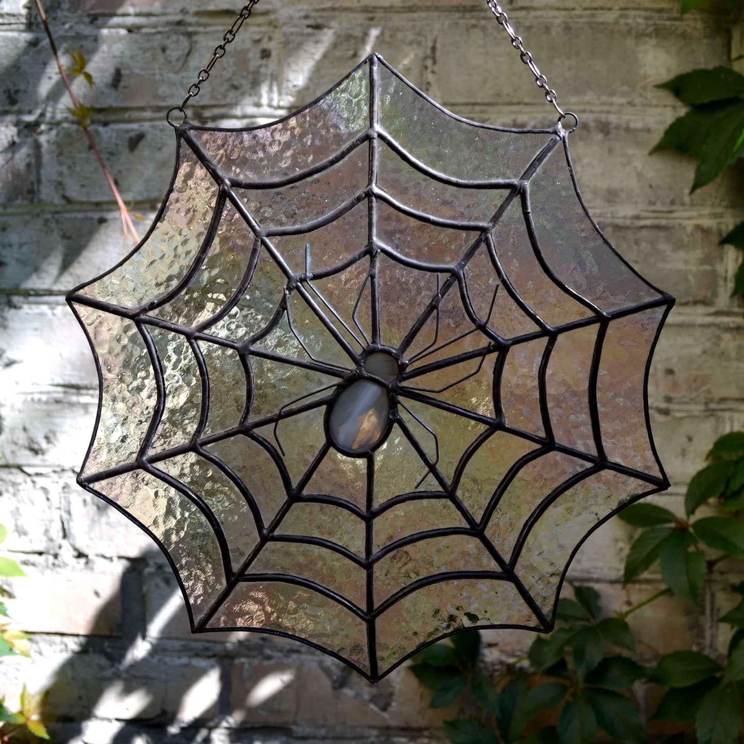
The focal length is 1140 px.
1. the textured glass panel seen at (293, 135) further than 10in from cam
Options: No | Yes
Yes
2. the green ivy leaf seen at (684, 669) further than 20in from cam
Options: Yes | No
Yes
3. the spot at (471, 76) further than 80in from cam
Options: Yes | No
No
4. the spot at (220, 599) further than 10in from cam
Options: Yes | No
Yes
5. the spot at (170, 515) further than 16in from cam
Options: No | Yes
Yes
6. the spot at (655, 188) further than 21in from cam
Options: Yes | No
Yes
